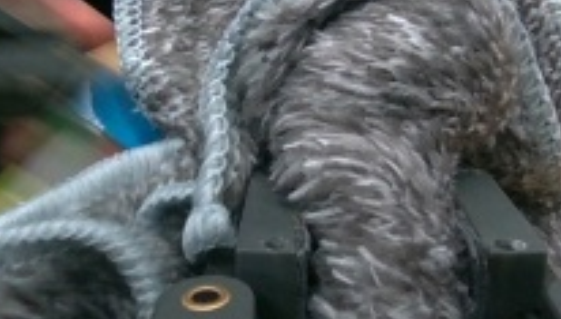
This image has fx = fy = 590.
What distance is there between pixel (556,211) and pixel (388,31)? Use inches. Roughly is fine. The distance is about 2 in.
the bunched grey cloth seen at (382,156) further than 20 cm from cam No.
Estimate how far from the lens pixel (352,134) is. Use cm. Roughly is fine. Roughly 8 cm from the viewpoint.
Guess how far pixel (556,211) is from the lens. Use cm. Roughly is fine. Maybe 10 cm.
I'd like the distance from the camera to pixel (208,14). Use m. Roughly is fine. Close to 0.12 m.
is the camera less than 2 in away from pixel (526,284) No.
